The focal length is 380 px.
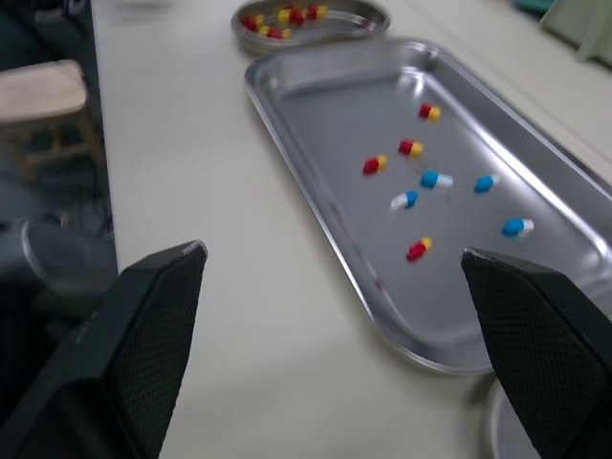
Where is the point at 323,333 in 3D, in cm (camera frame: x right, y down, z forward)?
(0.9, 5.6, 20.8)

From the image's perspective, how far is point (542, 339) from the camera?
6.9 centimetres

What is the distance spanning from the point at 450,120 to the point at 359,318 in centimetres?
21.8

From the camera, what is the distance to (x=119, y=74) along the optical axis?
36.1 centimetres

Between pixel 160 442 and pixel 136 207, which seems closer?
pixel 160 442

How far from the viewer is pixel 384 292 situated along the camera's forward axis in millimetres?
222

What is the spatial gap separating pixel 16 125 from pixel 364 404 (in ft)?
4.296

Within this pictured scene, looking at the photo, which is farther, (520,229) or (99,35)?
(99,35)

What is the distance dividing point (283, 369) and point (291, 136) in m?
0.188

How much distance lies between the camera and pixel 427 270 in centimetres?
23.7

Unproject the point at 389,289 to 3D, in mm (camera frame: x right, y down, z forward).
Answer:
(49, 34, 225)

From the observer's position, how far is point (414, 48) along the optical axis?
372mm

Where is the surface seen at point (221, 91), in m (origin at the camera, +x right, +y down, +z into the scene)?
(-0.081, -0.131, 0.347)

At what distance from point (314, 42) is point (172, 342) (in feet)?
1.221

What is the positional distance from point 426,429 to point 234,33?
418 millimetres

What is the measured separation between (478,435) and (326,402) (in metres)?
0.074

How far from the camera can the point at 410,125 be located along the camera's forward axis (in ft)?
1.081

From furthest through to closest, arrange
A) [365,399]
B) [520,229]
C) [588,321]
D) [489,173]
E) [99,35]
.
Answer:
1. [99,35]
2. [489,173]
3. [520,229]
4. [365,399]
5. [588,321]

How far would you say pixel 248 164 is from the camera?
0.289 meters

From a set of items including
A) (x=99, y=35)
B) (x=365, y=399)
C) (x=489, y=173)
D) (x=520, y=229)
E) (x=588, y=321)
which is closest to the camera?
(x=588, y=321)

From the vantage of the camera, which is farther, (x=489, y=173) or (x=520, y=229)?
(x=489, y=173)

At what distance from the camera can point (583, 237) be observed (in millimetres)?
260

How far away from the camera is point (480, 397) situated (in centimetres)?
18.7
